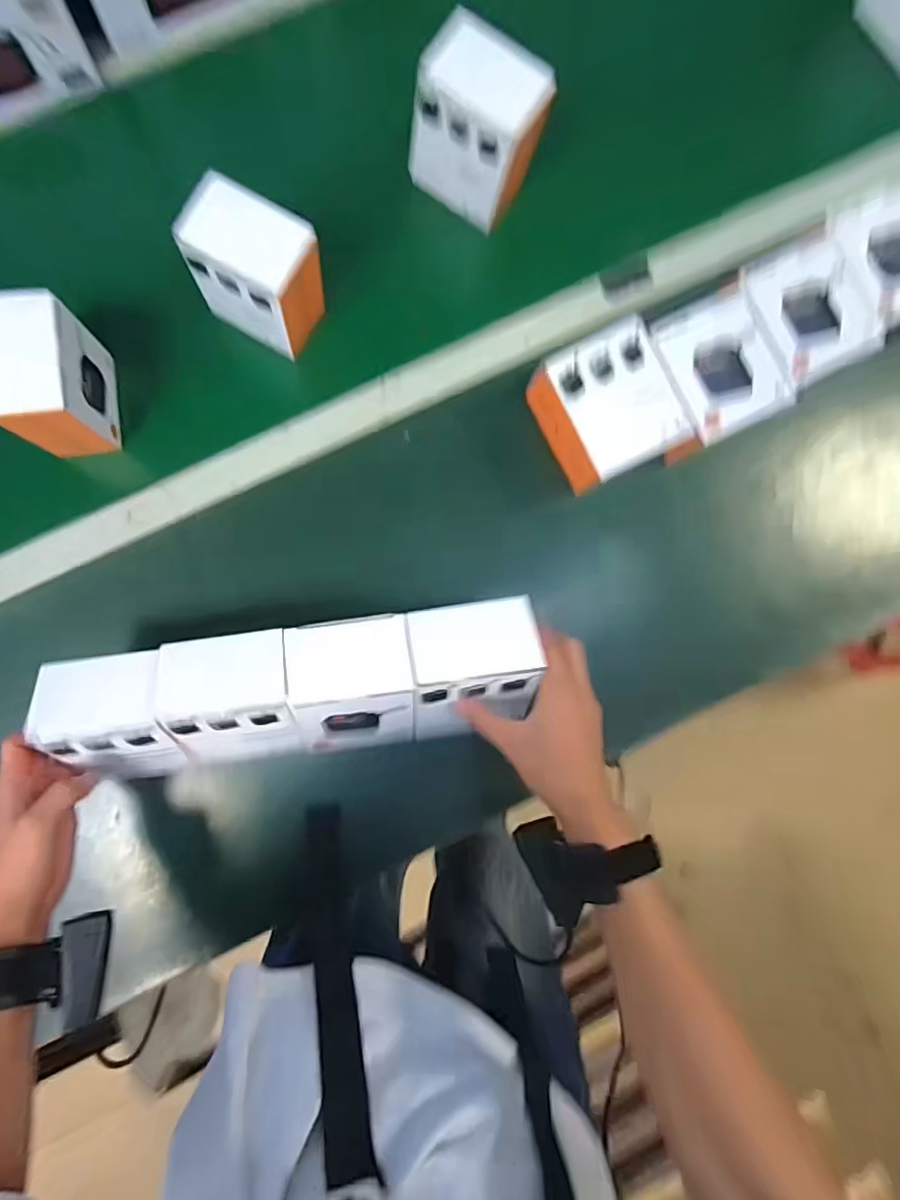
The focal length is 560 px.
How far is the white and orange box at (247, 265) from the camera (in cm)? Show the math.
Opposite edges: (172, 223), (324, 313)
Physical size ≈ 15.9 cm
Size in pixels = sqrt((324 - 172)^2 + (313 - 223)^2) = 177 px
Distance from the camera = focal length * physical size / size in pixels = 560 * 15.9 / 177 = 50.3 cm
